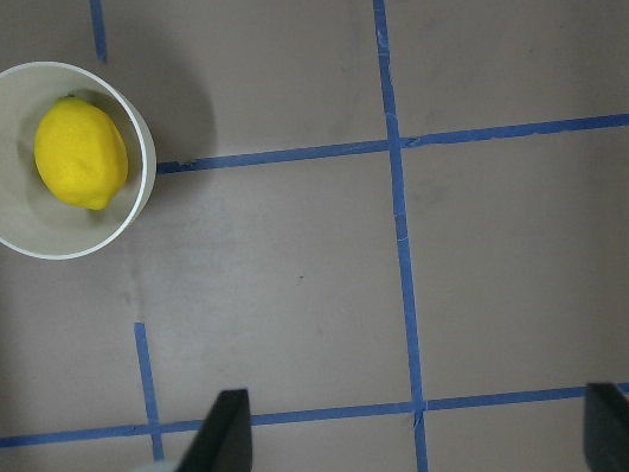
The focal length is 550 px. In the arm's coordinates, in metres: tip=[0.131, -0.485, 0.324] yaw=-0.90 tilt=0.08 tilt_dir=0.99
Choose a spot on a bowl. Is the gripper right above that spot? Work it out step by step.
Bowl: at (32, 223)
Spot straight below the gripper: (397, 252)
Error right in the image ≈ -0.304 m
Error up in the image ≈ 0.034 m
Image right, in the arm's axes = (cos(yaw), sin(yaw)) = (cos(-0.90), sin(-0.90)) = (0.622, -0.783)
Image up, in the arm's axes = (-sin(yaw), cos(yaw)) = (0.783, 0.622)
Move = error right × image right + error up × image up = -0.304 × (0.622, -0.783) + 0.034 × (0.783, 0.622) = (-0.162, 0.259) m
Target = tip + move = (0.131, -0.485) + (-0.162, 0.259) = (-0.031, -0.226) m
Length of the move = √((-0.162)² + 0.259²) = 0.305 m
Lined up (within 0.02 m)? 0.305 ≥ 0.02, so no
